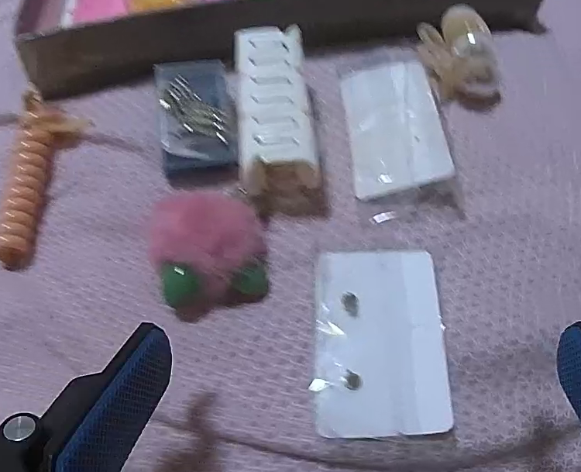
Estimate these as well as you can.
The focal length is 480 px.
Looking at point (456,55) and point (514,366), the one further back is point (456,55).
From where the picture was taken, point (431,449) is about 0.133 meters away.
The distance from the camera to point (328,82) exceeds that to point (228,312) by 0.060 meters.
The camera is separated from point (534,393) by 0.143 meters.
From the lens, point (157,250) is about 0.149 meters away.
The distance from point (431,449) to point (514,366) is 0.042 meters.
